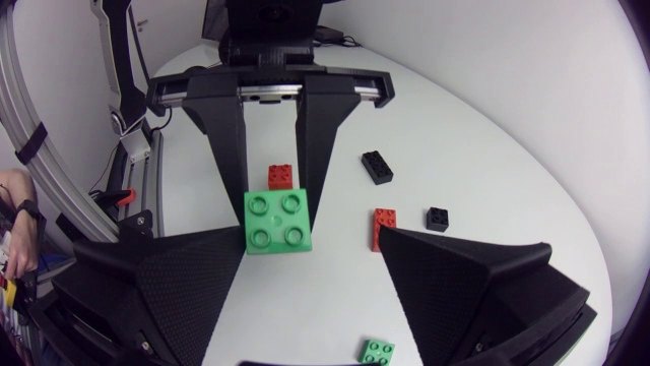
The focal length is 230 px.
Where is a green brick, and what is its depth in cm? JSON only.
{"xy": [276, 212], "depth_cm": 10.4}
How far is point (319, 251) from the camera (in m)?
0.304
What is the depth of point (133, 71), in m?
1.953
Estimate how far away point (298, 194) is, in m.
0.105
